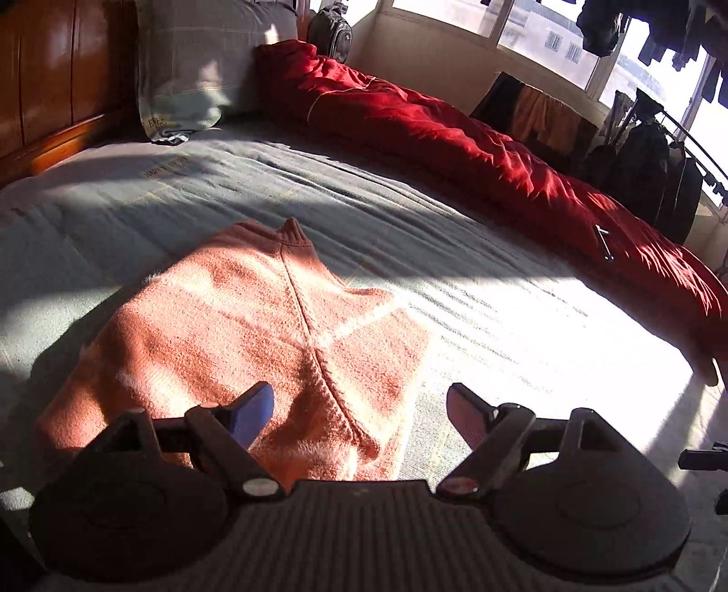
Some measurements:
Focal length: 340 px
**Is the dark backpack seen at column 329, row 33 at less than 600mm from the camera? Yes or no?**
no

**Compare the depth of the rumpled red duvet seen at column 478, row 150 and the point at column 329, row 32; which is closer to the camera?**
the rumpled red duvet seen at column 478, row 150

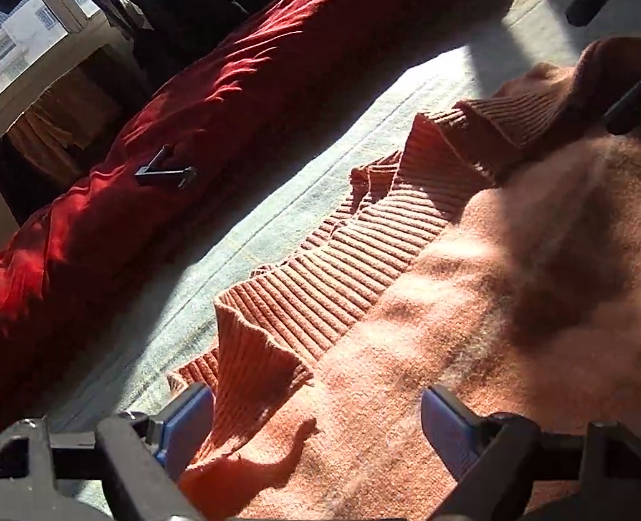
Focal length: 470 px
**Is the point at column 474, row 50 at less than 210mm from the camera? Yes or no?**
no

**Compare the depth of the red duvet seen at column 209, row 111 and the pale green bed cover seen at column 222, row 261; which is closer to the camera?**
the pale green bed cover

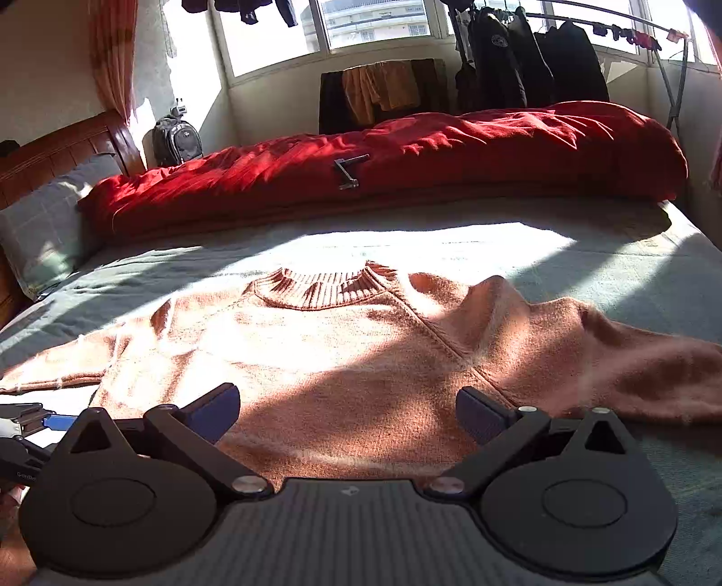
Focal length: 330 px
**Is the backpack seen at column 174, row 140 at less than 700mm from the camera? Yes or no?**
no

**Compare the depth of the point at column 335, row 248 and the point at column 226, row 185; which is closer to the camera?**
the point at column 335, row 248

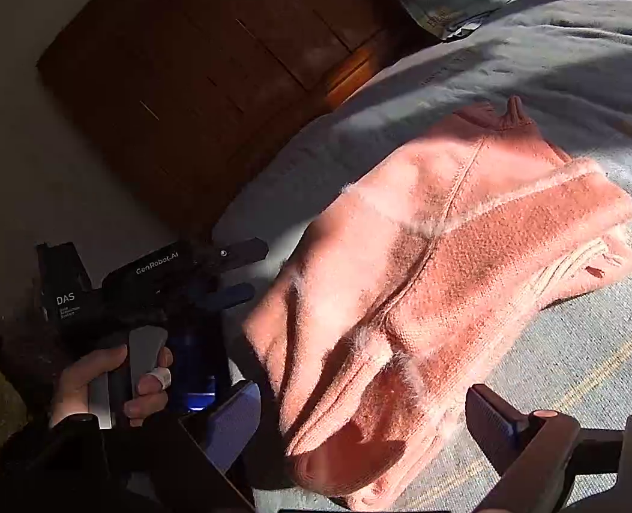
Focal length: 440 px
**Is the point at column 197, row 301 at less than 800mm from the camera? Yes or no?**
yes

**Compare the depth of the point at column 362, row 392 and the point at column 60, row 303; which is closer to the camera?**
the point at column 362, row 392

